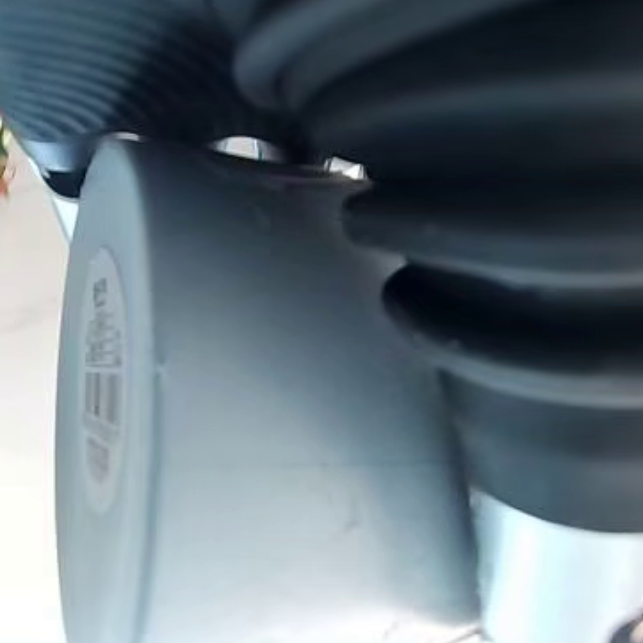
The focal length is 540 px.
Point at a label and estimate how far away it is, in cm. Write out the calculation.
Location: (102, 316)
Edge pixels: (105, 248), (105, 512)
Span in the image = 512 - 248 = 264 px
True span ≈ 3.8 cm
Distance from the camera = focal length * true span / span in the image = 540 * 3.8 / 264 = 7.8 cm
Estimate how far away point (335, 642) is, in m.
0.069
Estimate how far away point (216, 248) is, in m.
0.073
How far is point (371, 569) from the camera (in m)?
0.070
